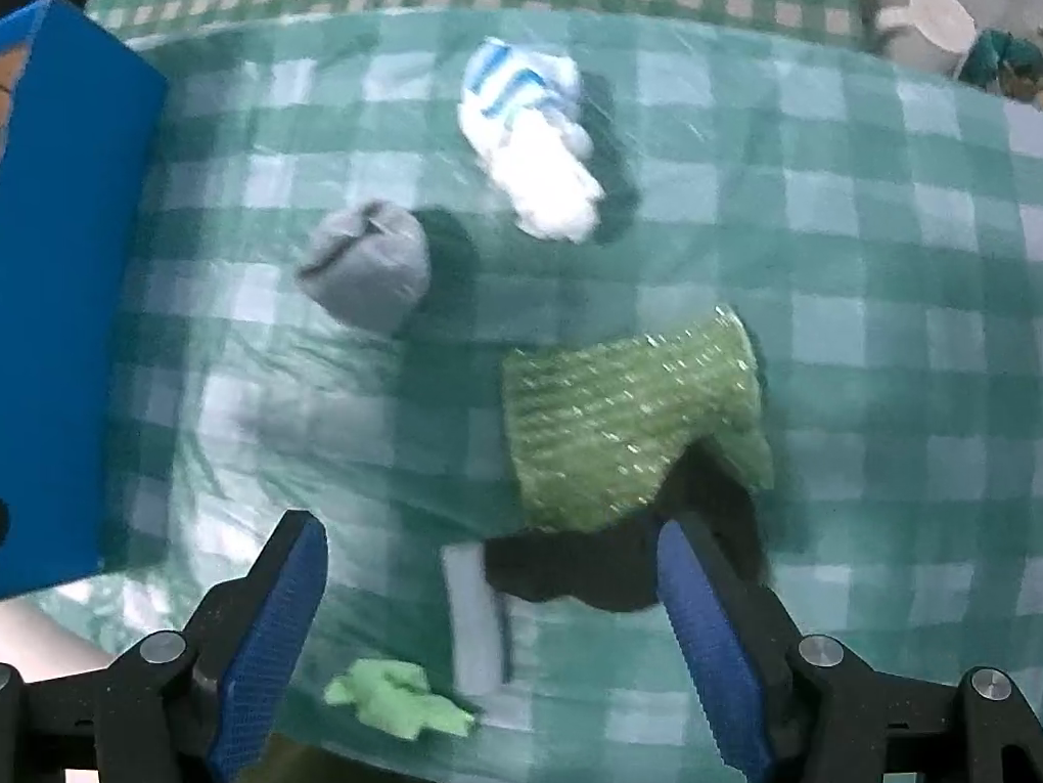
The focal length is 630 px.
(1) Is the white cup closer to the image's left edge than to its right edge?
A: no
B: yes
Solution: A
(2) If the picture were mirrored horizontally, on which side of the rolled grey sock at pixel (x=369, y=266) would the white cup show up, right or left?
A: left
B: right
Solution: A
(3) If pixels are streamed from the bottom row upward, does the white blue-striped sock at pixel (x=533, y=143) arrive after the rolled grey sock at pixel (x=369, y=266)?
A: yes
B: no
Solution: A
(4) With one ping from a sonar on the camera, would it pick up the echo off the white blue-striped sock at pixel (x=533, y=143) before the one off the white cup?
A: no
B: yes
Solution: B
